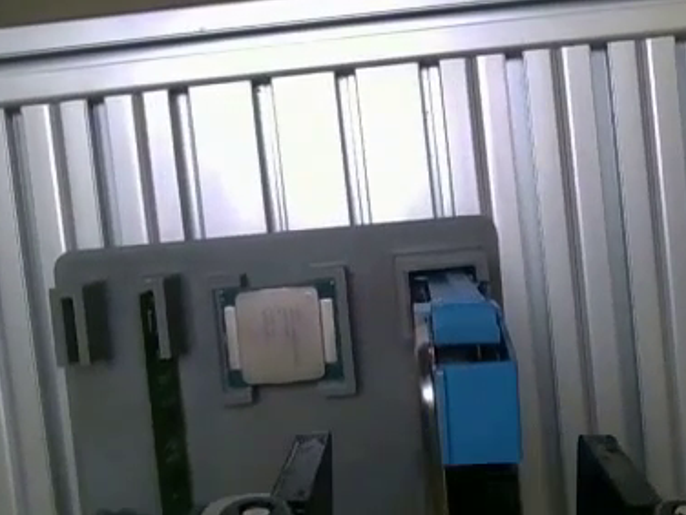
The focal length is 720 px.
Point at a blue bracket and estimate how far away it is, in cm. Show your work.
Position in the image: (478, 411)
Edges: (435, 376), (514, 361)
Span in the image = √((514 - 435)² + (376 - 361)²) = 80 px
Actual span ≈ 2.0 cm
Distance = focal length · actual span / span in the image = 720 · 2.0 / 80 = 18.0 cm
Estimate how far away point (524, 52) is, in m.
0.327
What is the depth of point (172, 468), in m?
0.316
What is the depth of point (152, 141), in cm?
32.8
